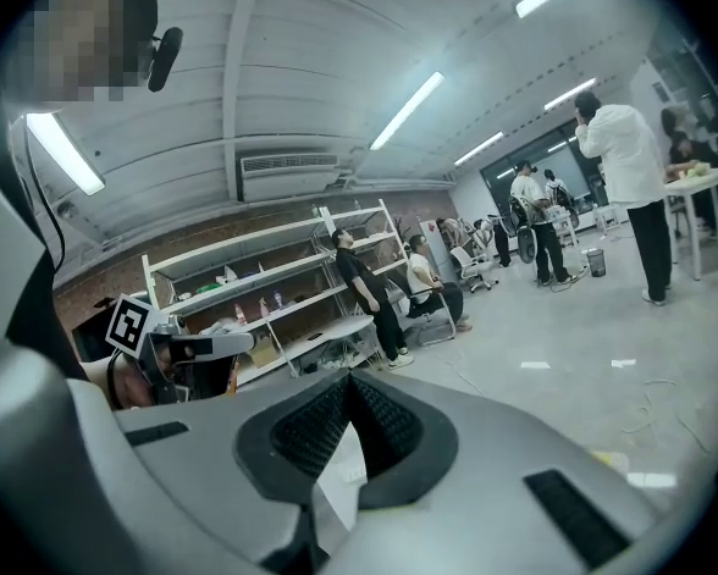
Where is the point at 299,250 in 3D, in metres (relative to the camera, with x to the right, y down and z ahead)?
(-0.840, -0.520, 2.520)

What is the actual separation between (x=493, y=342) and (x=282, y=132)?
3.131 m

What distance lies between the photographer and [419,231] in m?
3.207

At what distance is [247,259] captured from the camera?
213.9cm

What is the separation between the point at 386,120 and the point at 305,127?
1.140 m

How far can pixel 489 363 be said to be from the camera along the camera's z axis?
128.7 centimetres

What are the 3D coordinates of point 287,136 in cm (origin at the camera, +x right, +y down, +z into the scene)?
(-75.8, -162.7, 156.5)

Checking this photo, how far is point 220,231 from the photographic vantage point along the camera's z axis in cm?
204.0

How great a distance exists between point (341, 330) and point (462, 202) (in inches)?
210.12

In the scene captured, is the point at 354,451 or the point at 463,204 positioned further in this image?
the point at 463,204

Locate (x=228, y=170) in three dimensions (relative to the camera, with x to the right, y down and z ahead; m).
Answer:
(-1.435, -1.297, 1.571)

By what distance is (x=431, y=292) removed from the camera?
6.590 feet

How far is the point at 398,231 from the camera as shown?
3108 mm

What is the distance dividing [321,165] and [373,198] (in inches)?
60.97

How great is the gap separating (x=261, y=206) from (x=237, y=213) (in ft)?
1.190

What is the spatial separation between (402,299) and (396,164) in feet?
9.124

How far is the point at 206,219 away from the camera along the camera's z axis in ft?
6.353

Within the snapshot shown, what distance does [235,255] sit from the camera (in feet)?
6.398

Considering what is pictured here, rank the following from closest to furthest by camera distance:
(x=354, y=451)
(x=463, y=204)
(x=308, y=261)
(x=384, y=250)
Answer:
(x=354, y=451) → (x=308, y=261) → (x=384, y=250) → (x=463, y=204)

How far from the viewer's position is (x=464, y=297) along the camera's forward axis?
3.014 metres

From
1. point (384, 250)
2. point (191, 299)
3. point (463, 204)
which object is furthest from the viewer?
point (463, 204)

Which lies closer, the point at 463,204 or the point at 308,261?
the point at 308,261

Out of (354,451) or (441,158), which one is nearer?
(354,451)
